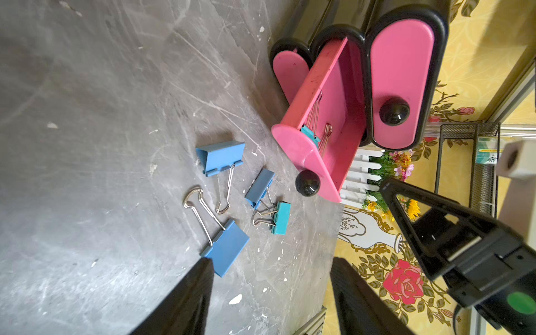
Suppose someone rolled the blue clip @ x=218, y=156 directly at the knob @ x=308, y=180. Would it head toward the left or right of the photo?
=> Right.
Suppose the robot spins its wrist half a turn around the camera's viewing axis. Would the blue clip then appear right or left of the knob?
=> Right.
